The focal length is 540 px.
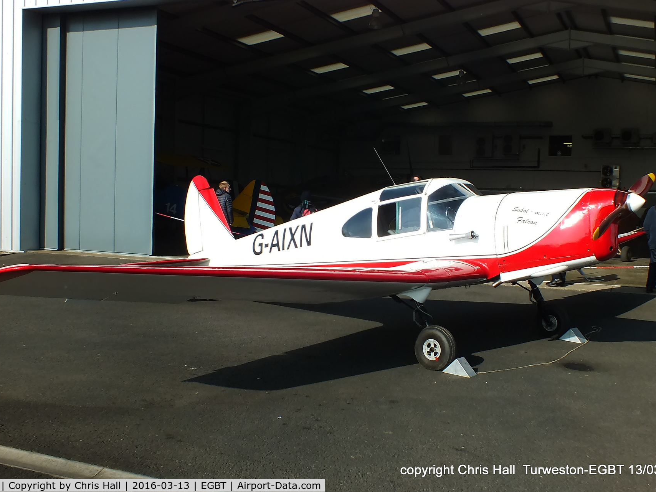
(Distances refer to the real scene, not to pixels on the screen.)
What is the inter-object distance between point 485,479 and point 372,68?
24.6 metres

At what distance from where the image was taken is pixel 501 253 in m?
5.44

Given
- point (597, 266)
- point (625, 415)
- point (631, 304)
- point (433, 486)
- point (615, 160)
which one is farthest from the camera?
point (615, 160)

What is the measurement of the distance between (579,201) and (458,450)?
298cm

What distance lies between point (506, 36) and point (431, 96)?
8176 mm

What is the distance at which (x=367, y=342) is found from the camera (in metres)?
6.15

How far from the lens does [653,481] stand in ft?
9.89

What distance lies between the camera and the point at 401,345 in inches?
237

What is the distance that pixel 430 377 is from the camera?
4.88 metres

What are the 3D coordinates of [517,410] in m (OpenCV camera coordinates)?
(1.42, 1.23, 4.07)

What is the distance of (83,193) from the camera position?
15.0 m

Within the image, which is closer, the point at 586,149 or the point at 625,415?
the point at 625,415

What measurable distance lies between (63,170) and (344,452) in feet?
47.3

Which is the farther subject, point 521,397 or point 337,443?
point 521,397

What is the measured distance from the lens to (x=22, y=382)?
4.60 meters

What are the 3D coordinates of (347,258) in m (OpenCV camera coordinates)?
(0.23, 0.15, 6.35)

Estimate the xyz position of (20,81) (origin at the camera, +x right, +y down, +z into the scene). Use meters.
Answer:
(-8.21, -4.39, 14.41)

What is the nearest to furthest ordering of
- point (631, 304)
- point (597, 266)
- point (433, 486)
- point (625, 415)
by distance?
point (433, 486) < point (625, 415) < point (631, 304) < point (597, 266)

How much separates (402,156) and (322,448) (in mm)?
33745

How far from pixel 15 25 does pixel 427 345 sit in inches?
583

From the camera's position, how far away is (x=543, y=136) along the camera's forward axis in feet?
111

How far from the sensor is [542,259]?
5255 mm

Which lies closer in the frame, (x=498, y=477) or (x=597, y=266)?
(x=498, y=477)
